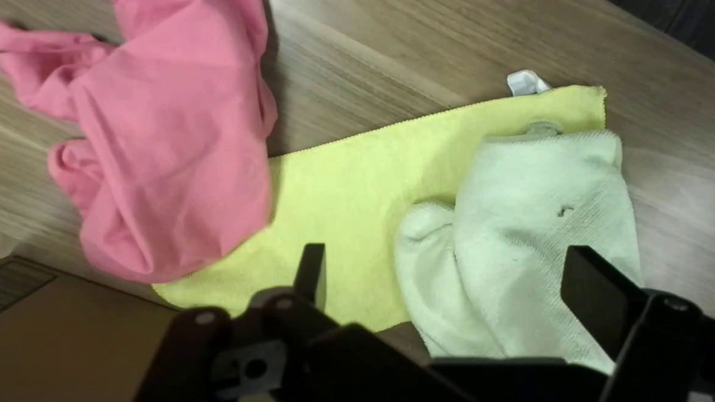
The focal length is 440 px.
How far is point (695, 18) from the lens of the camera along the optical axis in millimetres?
1038

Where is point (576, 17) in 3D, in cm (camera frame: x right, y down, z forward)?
(16.2, -13.6, 32.6)

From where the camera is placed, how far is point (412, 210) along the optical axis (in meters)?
0.336

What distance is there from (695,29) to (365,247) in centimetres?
114.3

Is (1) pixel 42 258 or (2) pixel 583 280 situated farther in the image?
(1) pixel 42 258

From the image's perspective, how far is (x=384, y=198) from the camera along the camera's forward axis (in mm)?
348

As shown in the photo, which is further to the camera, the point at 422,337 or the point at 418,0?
the point at 422,337

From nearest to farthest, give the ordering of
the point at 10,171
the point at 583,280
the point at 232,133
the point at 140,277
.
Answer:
the point at 583,280
the point at 232,133
the point at 140,277
the point at 10,171

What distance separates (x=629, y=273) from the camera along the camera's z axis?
0.335 m

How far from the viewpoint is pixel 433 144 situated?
340 mm

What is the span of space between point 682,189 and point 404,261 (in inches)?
9.11

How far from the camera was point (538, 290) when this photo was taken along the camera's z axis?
0.306 metres

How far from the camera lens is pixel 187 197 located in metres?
0.300

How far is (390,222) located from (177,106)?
17.5 centimetres

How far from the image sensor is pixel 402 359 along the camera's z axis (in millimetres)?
87

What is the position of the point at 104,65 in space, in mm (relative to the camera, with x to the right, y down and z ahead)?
(-146, -79, 257)

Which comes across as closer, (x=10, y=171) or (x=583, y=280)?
(x=583, y=280)

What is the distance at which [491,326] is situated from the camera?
12.71 inches

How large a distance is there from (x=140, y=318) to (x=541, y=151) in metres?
0.327

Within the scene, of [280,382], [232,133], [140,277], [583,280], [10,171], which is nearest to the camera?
[280,382]

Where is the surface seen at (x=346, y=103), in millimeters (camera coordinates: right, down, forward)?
(-8, -75, 339)

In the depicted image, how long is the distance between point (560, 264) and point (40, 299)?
14.95 inches

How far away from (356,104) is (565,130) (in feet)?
0.519
